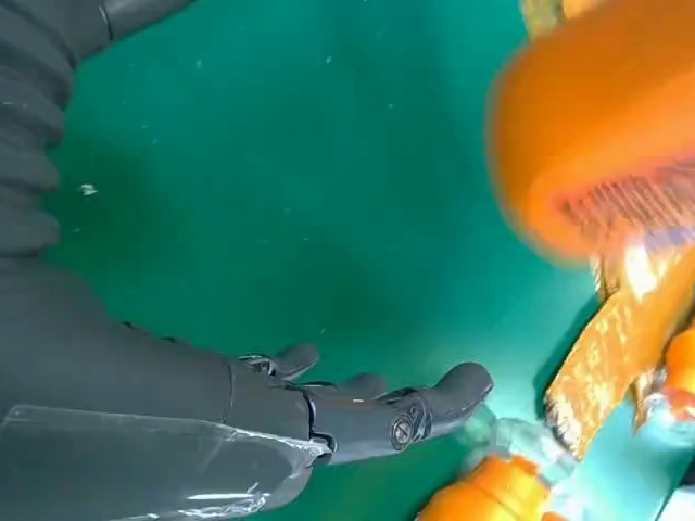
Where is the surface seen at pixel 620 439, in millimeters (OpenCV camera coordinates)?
(303, 198, 499)

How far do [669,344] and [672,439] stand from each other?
191 millimetres

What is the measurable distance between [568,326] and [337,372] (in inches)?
9.12

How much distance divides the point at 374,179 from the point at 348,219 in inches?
0.98

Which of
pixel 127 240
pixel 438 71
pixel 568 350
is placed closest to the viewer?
pixel 127 240

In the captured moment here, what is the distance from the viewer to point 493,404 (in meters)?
0.339

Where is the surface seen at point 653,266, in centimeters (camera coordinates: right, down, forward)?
(30.3, 0.6, 44.5)

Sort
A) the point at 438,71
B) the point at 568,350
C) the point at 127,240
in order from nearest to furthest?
1. the point at 127,240
2. the point at 438,71
3. the point at 568,350

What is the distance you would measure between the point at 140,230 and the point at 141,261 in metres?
0.012

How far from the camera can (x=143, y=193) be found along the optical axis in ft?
0.590

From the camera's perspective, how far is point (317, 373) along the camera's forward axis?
0.242 meters

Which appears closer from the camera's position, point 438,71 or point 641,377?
point 438,71

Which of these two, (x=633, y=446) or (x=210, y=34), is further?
(x=633, y=446)

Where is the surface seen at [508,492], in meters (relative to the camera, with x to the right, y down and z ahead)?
(0.102, 0.146, 0.288)

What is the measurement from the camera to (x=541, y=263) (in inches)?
13.37

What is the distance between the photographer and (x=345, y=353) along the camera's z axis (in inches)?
9.84

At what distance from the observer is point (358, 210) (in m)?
0.237

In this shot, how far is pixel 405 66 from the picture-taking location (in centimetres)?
23.5

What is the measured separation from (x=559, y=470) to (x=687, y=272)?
0.339m

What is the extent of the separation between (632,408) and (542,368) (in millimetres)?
222

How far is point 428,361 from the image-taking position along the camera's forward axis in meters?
0.289

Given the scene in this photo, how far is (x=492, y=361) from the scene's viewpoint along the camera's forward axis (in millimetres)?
328

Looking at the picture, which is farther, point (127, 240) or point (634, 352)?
point (634, 352)
